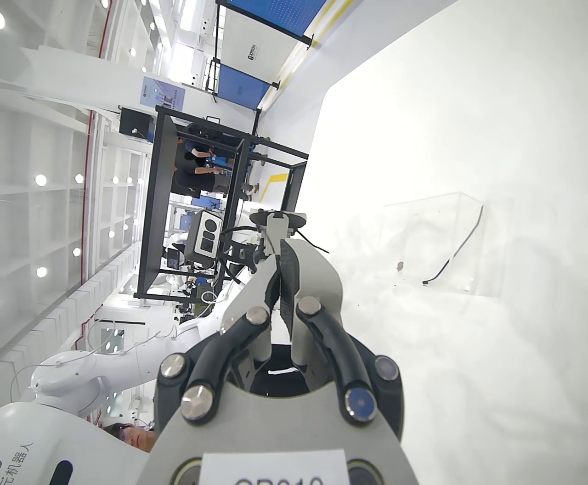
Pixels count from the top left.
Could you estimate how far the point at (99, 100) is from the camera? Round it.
The camera sees the point at (99, 100) at a depth of 283 centimetres.

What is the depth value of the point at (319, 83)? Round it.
The depth of the point at (319, 83) is 209 centimetres.

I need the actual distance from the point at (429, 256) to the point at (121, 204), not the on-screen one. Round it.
Measured in 3D, the distance from the point at (429, 256) to the point at (121, 204) is 580 centimetres.

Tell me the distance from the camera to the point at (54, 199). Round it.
In this image, the depth of the point at (54, 199) is roughly 316 centimetres.

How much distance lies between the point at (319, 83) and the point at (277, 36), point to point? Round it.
The point at (319, 83) and the point at (277, 36) sit about 120 centimetres from each other.

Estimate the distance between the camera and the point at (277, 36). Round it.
In this image, the depth of the point at (277, 36) is roughly 260 centimetres.

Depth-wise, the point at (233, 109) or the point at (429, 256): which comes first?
Of the point at (233, 109) and the point at (429, 256), nearest the camera position is the point at (429, 256).

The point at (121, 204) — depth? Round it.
The z-distance from the camera to the point at (121, 204) is 465 centimetres.

